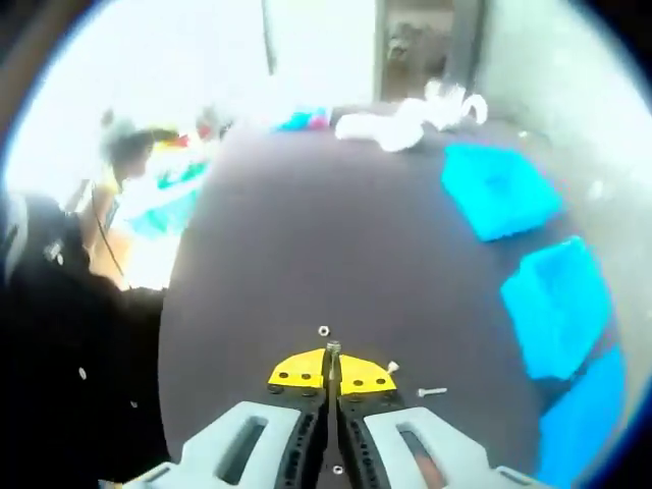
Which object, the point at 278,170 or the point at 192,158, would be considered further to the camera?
the point at 192,158

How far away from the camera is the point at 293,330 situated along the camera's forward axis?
0.552ft

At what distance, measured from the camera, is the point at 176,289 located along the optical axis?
7.41 inches

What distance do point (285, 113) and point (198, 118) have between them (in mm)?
1374

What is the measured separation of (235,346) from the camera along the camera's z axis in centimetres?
15.9

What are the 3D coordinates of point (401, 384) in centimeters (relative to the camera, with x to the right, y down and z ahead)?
(5.0, 10.4, 14.0)

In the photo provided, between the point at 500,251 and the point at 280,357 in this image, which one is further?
the point at 500,251

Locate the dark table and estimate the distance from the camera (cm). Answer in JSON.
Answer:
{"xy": [306, 234], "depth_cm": 22.0}

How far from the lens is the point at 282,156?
30.4 cm

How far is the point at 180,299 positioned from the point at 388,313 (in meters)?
0.21

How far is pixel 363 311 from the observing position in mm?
175

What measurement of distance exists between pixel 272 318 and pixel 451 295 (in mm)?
163

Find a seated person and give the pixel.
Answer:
[127, 154]

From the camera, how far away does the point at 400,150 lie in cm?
30.6

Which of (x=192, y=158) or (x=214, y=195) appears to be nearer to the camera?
(x=214, y=195)

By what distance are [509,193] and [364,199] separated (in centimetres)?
24.1

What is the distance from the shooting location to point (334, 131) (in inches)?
13.46

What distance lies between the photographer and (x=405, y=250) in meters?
0.21

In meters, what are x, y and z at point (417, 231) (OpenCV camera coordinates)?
(0.084, -0.021, 0.218)

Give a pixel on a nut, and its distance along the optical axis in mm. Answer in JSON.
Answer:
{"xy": [323, 330], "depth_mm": 166}

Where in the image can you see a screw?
(332,352)
